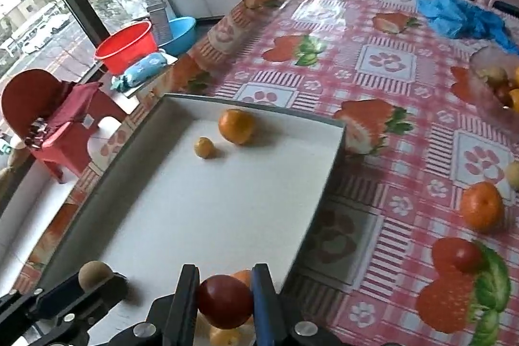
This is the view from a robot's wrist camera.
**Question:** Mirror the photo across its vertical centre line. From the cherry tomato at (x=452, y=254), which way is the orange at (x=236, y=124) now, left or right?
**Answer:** right

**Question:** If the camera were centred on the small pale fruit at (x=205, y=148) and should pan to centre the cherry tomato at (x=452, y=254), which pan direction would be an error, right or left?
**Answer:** left

